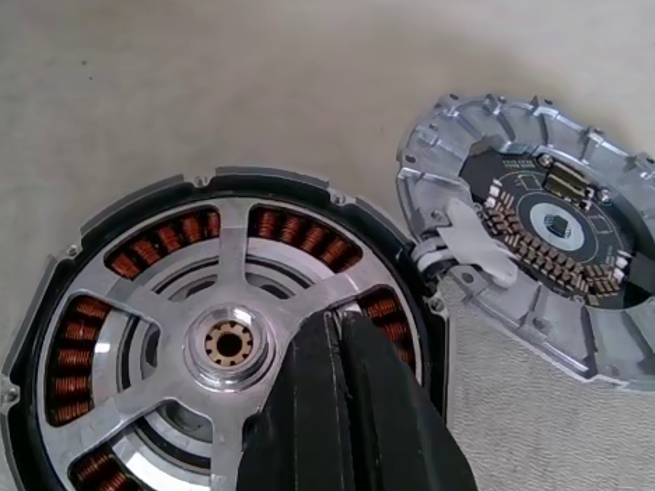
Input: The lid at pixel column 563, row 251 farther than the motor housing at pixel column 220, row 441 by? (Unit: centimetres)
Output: 5.4 centimetres.
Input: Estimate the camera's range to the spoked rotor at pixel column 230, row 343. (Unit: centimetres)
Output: 10.1 centimetres.
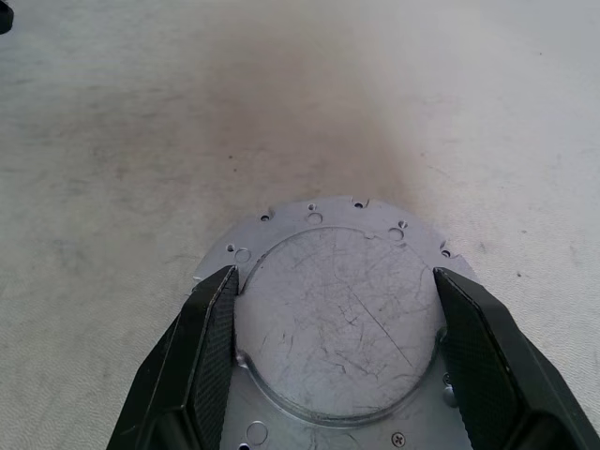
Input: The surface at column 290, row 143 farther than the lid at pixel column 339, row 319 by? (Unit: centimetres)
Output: 8.7 centimetres.
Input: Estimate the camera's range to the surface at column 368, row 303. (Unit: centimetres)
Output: 10.0 centimetres.
